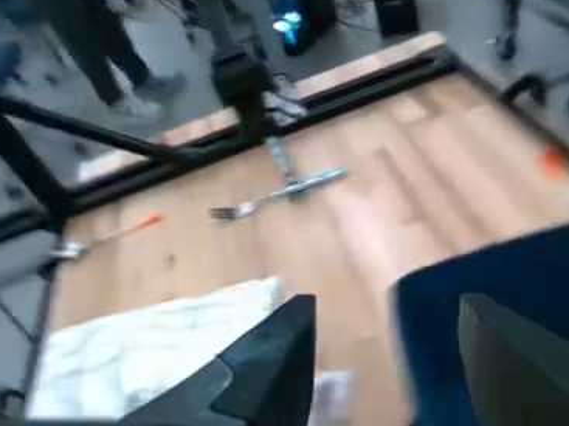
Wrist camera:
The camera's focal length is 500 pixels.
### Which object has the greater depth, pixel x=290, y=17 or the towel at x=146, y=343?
That would be pixel x=290, y=17.

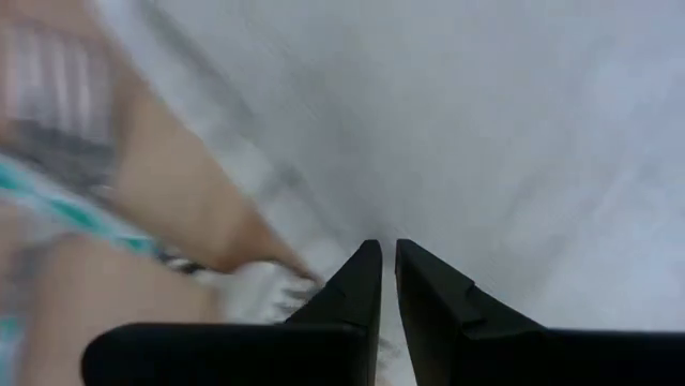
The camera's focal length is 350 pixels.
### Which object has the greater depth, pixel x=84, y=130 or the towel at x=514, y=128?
That would be the towel at x=514, y=128.

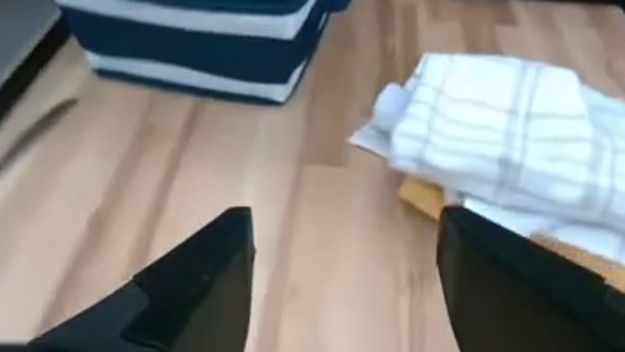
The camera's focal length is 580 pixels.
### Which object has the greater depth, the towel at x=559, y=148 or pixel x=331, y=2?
That would be pixel x=331, y=2.

